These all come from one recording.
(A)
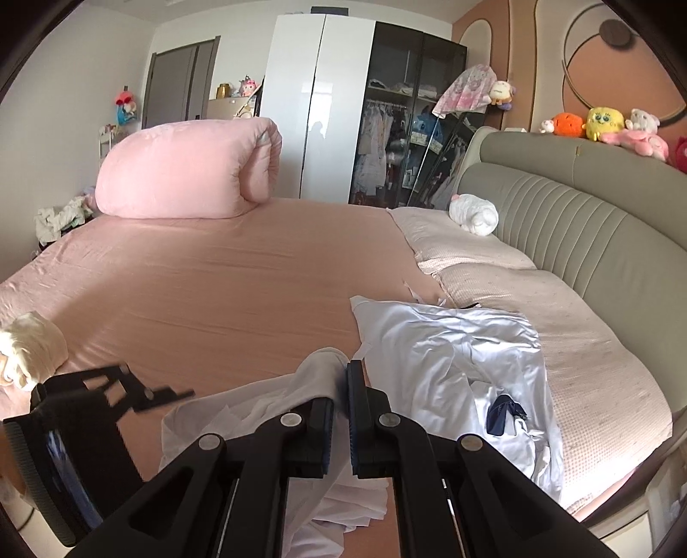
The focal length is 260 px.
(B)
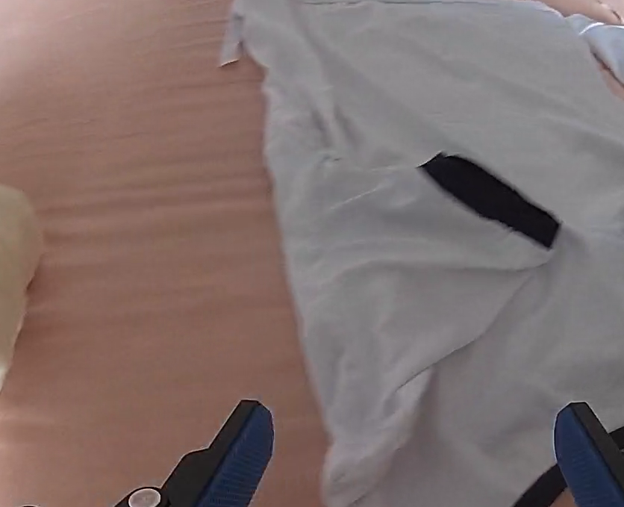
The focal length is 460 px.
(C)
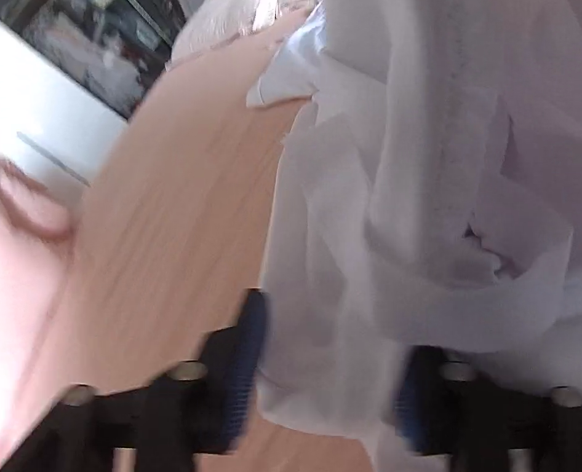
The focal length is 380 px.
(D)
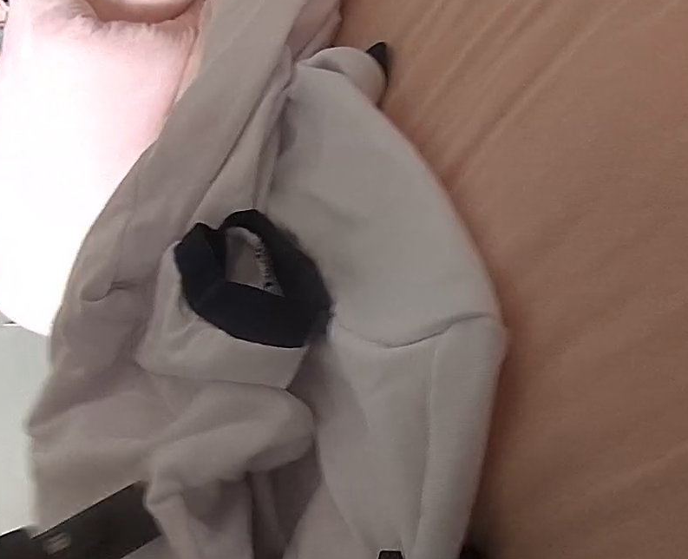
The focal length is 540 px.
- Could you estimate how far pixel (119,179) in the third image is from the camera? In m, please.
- 0.836 metres
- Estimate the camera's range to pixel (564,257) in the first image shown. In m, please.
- 0.587 metres
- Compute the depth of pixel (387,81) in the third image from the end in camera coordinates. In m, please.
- 0.299 metres
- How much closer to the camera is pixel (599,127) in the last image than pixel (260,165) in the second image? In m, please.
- 0.150 metres
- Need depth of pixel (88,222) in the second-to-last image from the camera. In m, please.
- 0.879 metres
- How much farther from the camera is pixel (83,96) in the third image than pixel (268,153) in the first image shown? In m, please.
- 0.713 metres
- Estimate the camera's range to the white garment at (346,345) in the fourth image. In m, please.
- 0.126 metres
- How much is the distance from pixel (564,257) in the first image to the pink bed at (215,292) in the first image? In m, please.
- 0.947 metres
